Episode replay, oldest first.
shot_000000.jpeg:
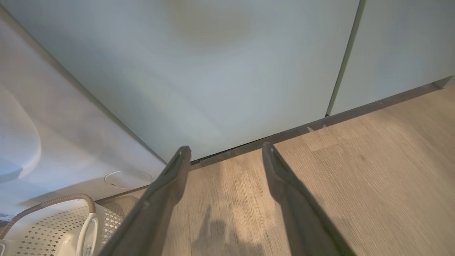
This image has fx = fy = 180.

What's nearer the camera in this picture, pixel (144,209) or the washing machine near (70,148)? pixel (144,209)
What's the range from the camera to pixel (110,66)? 225 mm
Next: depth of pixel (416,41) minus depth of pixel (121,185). -165 mm
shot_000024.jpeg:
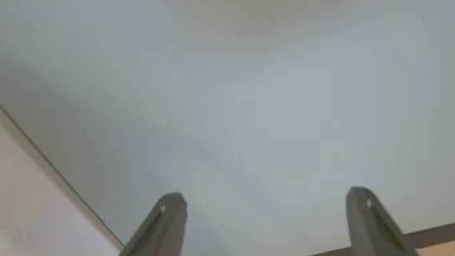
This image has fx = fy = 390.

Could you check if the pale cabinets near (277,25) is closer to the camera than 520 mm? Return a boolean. true
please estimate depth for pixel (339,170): 331 mm
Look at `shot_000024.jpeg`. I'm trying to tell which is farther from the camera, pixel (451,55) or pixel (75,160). pixel (75,160)
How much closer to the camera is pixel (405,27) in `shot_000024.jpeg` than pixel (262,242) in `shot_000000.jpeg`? 147 mm
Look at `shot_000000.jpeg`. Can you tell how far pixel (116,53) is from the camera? 214 mm
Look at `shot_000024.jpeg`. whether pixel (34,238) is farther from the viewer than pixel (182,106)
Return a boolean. true
